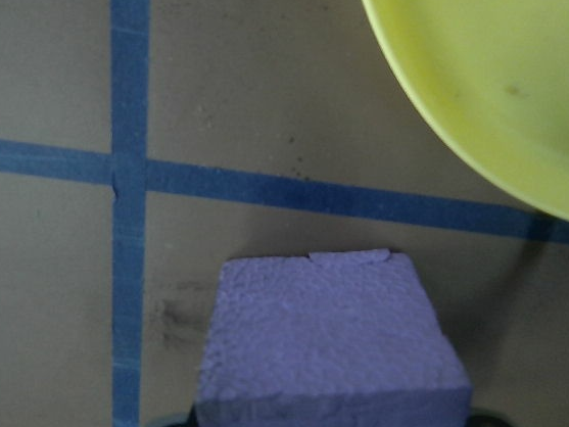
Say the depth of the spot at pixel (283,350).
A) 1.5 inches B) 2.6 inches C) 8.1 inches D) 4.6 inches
D
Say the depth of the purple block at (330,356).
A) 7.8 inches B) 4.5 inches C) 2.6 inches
B
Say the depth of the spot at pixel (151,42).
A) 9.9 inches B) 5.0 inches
B
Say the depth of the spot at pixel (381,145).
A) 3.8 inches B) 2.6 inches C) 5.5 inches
C
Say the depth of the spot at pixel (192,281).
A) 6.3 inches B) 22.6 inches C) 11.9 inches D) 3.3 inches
A
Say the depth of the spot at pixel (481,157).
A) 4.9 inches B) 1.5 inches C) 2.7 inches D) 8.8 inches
A
